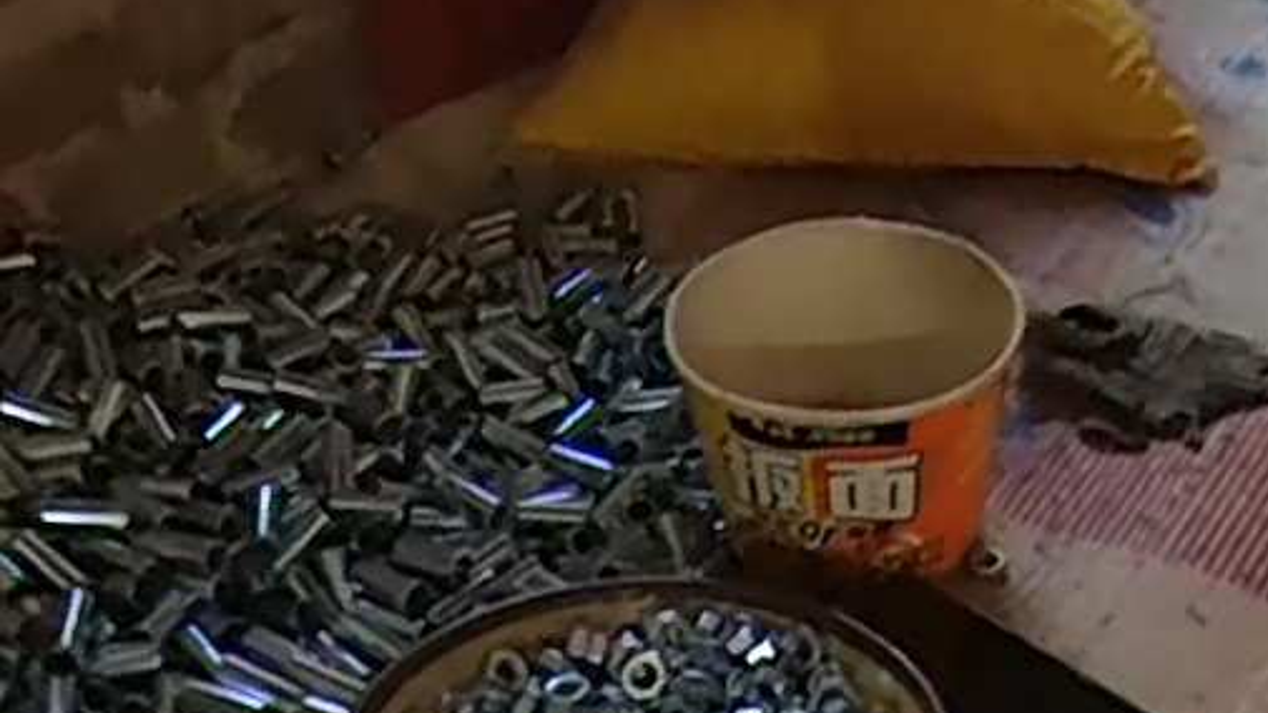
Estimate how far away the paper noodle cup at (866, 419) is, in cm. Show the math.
Opposite edges: (664, 336), (1023, 336)
Real size ~ 15.2 cm
Size in the image = 1023 - 664 = 359 px
Focal length ~ 1570 px
Distance from the camera = focal length * real size / size in the image = 1570 * 15.2 / 359 = 66.5 cm
